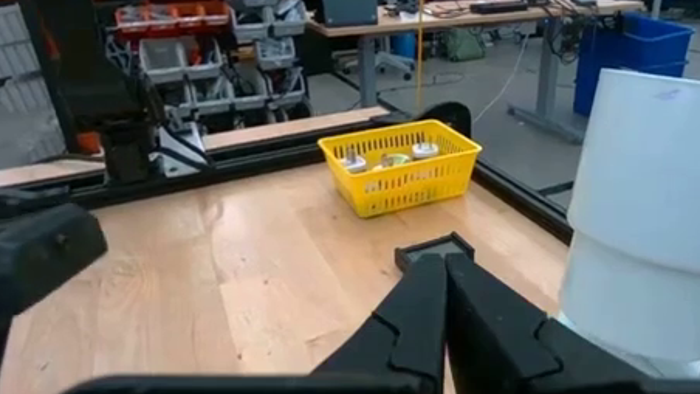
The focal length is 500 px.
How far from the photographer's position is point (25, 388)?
0.359m

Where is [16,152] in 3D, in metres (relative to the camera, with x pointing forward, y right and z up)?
(2.808, -1.766, 0.236)

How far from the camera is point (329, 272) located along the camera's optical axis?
1.490 ft

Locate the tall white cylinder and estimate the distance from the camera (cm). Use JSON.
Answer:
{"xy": [677, 217], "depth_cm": 23.9}

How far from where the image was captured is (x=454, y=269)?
0.094m

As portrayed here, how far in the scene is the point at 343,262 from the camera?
46.5cm

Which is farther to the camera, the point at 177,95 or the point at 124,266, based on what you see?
the point at 177,95

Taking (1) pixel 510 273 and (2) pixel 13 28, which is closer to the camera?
(1) pixel 510 273

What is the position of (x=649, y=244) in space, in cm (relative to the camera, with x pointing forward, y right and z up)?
(24.9, 15.6, -2.5)

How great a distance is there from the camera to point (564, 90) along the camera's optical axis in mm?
3362

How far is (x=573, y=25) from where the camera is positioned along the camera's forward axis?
290.9cm

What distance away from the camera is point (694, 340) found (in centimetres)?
26.0

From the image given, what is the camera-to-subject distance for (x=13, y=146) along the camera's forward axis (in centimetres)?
290.8

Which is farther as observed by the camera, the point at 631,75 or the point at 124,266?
the point at 124,266

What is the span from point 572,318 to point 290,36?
2.090m

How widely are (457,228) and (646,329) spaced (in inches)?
9.72

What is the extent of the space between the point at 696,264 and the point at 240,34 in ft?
6.848

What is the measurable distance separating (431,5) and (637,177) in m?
2.495
